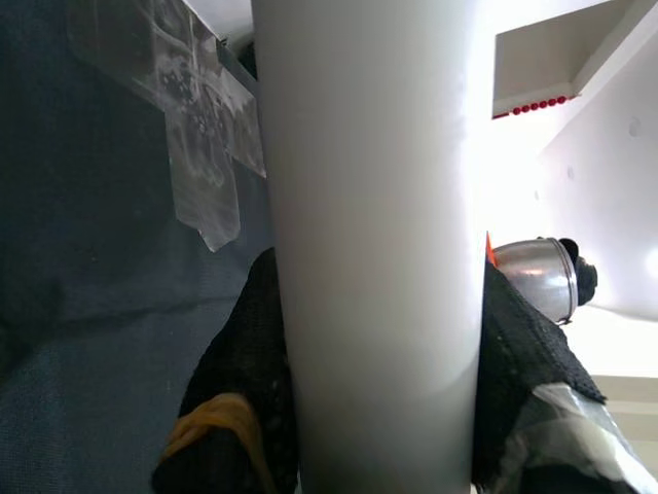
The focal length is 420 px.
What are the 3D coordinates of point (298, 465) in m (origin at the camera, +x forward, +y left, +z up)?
(0.067, 0.005, -0.036)

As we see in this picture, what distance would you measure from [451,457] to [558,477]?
14 mm

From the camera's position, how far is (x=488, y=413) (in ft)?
0.198

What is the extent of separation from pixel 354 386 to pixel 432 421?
12mm

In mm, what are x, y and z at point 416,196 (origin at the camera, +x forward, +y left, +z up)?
(53, -11, 6)

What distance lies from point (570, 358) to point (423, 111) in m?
0.041

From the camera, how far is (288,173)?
0.057 m

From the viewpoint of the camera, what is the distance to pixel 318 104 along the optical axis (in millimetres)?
53

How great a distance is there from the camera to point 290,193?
0.187ft

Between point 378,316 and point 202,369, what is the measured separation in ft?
0.090

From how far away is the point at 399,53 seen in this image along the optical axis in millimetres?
50

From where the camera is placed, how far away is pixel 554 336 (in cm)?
6.2

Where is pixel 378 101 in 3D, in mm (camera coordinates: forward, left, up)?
(51, -6, 17)

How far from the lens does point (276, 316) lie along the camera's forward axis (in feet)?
0.213

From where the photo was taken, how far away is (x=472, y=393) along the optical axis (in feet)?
0.199

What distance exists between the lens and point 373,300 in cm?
5.3

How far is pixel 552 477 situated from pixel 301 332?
4.0 cm
